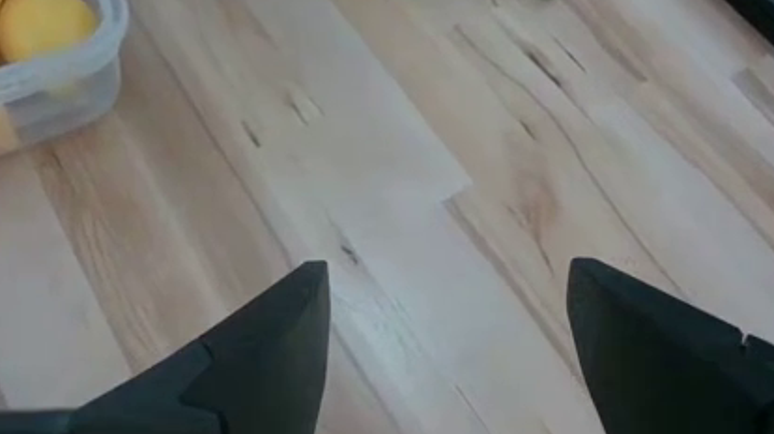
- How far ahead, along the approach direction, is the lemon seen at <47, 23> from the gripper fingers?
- Estimated 17.7cm.
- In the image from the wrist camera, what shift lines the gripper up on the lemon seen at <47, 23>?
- That's 16.3cm to the left and 2.6cm up.
